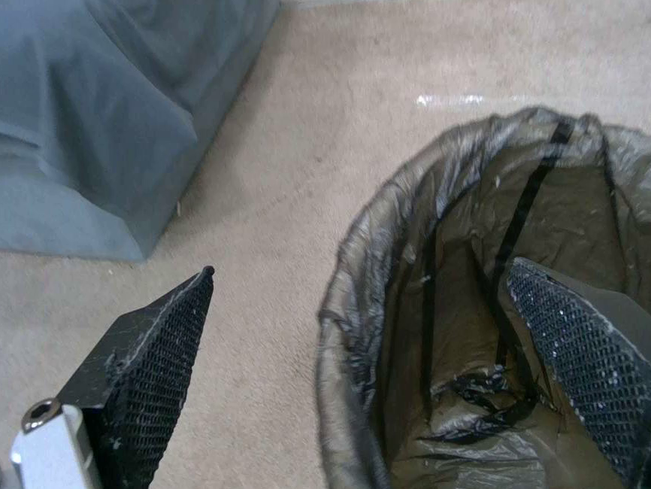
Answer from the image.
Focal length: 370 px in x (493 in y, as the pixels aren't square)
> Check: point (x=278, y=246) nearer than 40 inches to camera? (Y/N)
Y
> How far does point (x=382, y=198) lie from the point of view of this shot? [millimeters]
219 millimeters
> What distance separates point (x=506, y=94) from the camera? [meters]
0.706 meters
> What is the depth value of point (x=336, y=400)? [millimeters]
162 millimeters
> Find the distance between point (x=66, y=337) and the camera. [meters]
0.569 meters
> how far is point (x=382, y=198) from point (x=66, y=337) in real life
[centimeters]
57.2 centimeters
